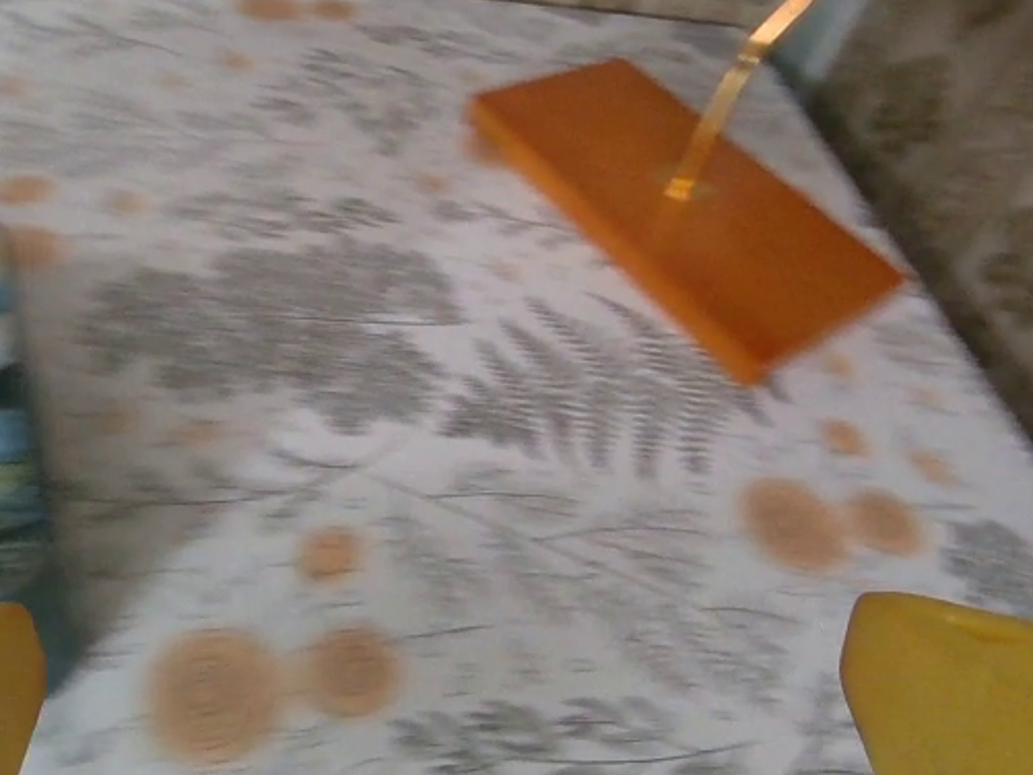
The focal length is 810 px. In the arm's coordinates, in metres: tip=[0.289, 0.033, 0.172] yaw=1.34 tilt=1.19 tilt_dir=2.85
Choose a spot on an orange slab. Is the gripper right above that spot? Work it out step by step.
Orange slab: at (685, 211)
Spot straight below the gripper: below the picture
Offset right in the picture ≈ 0.149 m
Offset up in the picture ≈ 0.278 m
Picture right, in the arm's axes = (cos(yaw), sin(yaw)) = (cos(1.34), sin(1.34)) = (0.229, 0.973)
Picture up, in the arm's axes = (-sin(yaw), cos(yaw)) = (-0.973, 0.229)
Move = offset right · picture right + offset up · picture up = 0.149 · (0.229, 0.973) + 0.278 · (-0.973, 0.229) = (-0.236, 0.209) m
Target = tip + move = (0.289, 0.033) + (-0.236, 0.209) = (0.053, 0.242) m
Length of the move = √((-0.236)² + 0.209²) = 0.315 m
Lined up (within 0.02 m)? 0.315 ≥ 0.02, so no
